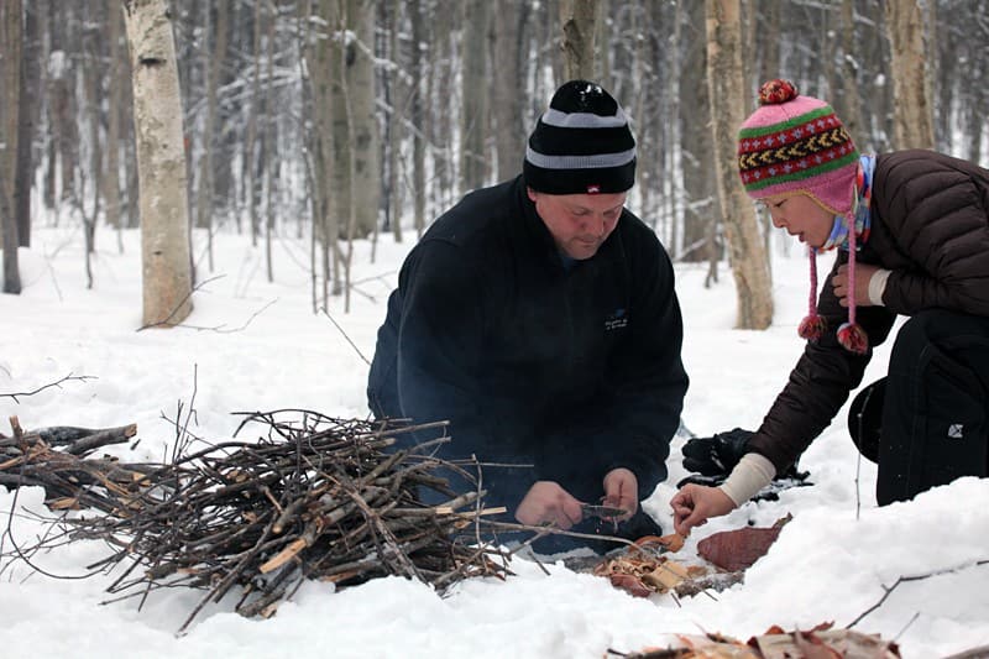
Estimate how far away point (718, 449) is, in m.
3.635
